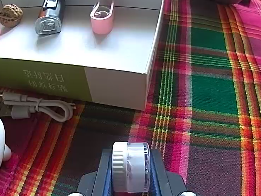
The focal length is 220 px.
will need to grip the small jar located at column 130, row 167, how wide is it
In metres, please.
0.019
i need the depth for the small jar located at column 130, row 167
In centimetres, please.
10.3
